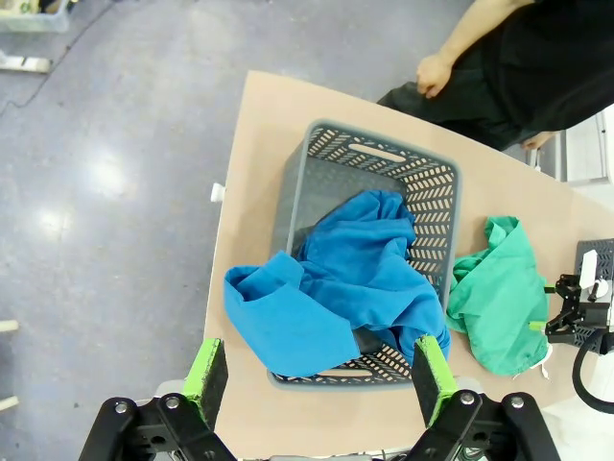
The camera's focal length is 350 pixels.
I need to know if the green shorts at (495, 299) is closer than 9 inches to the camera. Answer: No.
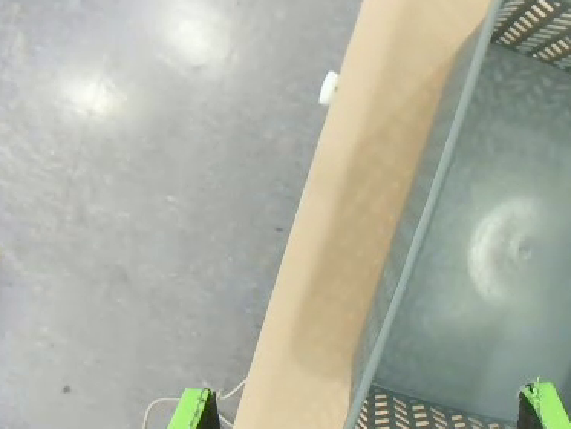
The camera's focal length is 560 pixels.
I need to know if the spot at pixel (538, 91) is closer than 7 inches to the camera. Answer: No.
